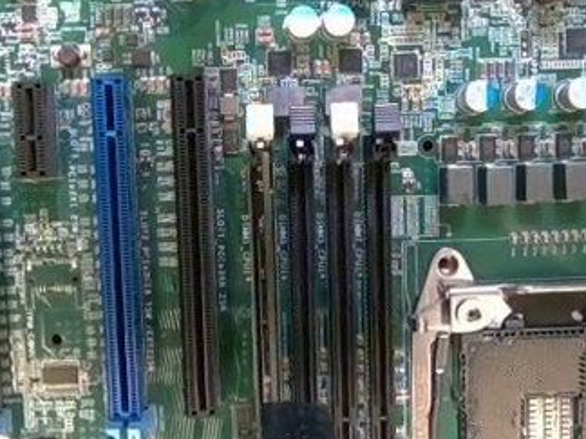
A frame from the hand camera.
camera-to-open CPU socket at [559, 409] distance (inches): 8.0
the spot at pixel [163, 224] depth value (inches): 7.6
the spot at pixel [380, 18] z distance from camera (inches): 7.6
